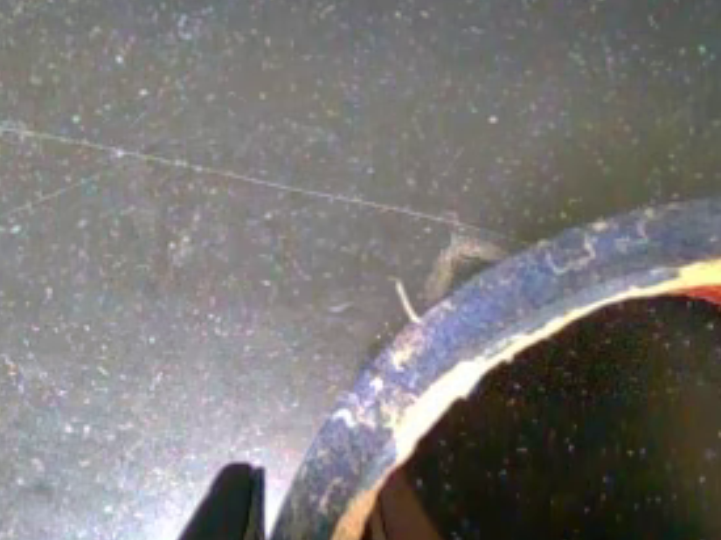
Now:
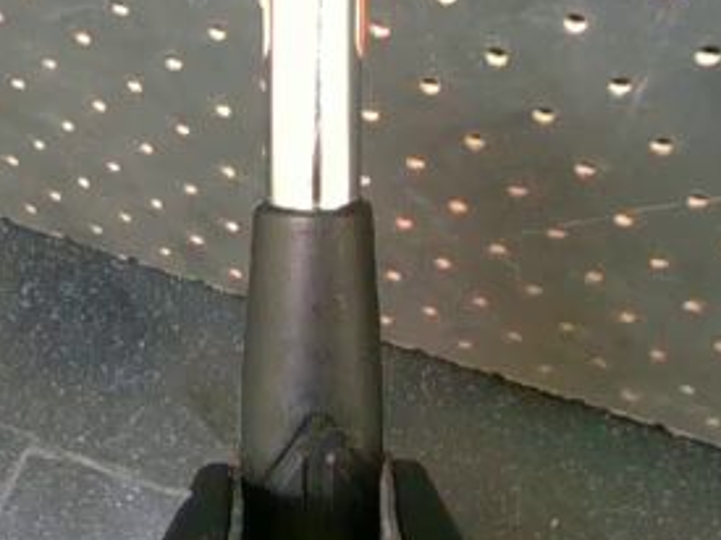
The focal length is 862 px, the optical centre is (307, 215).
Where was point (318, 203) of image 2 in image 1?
moved
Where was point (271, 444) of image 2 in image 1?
moved
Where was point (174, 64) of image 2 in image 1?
out of view
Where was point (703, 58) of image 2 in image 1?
out of view
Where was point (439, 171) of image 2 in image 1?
out of view
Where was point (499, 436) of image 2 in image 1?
out of view
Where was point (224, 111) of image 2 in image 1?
out of view
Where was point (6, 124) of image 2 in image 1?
out of view
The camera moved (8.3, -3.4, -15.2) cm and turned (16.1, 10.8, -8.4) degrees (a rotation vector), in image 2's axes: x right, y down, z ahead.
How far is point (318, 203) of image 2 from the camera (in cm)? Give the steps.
Same point in image 1: it moved, so can't triangulate
Estimated depth ~ 8.8 cm
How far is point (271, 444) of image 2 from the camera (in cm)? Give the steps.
Same point in image 1: it moved, so can't triangulate
Estimated depth ~ 9.0 cm
